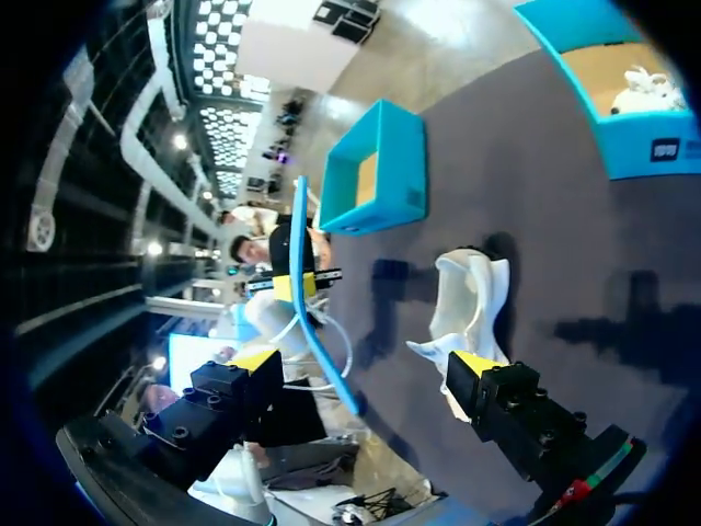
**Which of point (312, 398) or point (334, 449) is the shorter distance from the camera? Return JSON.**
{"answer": "point (312, 398)"}

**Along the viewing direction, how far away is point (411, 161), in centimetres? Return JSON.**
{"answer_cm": 49.6}

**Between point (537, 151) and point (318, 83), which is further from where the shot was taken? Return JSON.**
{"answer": "point (318, 83)"}

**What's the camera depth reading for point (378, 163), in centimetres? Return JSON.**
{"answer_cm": 44.8}

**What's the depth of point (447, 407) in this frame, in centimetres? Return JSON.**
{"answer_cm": 39.2}

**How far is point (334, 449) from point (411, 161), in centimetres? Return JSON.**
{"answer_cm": 286.3}

